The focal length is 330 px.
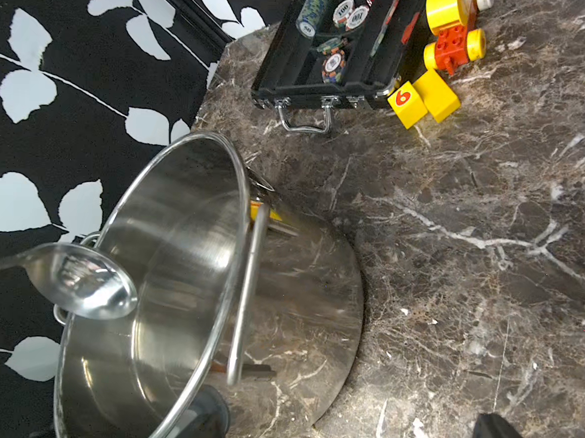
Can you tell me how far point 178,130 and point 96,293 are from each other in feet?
2.01

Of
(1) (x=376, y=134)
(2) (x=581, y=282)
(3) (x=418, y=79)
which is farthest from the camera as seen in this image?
(1) (x=376, y=134)

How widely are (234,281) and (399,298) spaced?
18.1cm

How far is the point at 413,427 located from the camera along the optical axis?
0.26 m

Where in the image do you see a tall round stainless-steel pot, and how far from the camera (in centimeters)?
(298, 311), 25.1 centimeters

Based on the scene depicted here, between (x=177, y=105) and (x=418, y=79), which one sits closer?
(x=418, y=79)

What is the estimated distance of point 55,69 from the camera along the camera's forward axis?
67.7 centimetres

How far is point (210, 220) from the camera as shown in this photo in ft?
1.18

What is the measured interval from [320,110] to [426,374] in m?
0.36

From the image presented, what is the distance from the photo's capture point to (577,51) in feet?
0.91

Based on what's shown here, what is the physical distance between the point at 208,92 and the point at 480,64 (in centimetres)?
60.1

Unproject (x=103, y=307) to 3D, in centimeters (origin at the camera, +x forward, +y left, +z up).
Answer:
(26.8, 13.6, -6.2)

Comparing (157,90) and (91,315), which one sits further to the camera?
(157,90)

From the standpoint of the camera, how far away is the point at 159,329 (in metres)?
0.36

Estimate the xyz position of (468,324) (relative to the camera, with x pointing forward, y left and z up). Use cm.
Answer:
(25.7, -14.8, -8.3)

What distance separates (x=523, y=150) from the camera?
278mm

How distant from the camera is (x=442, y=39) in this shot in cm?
34.9

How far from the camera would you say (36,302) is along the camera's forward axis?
2.218ft
